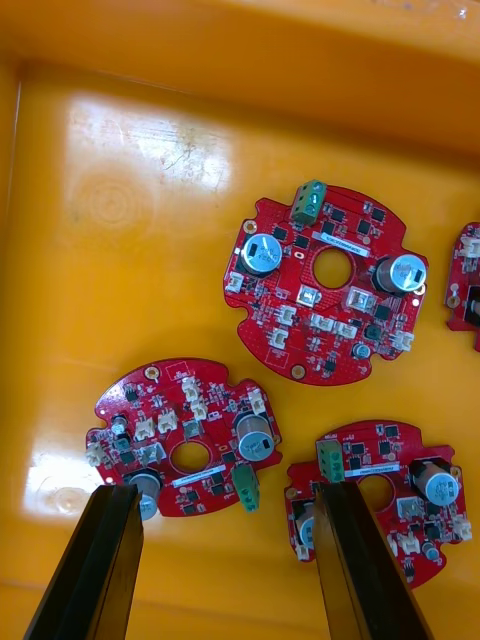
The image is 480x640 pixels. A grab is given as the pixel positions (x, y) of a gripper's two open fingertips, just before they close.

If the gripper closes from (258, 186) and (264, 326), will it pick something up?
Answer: Yes

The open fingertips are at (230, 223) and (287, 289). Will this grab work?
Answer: Yes

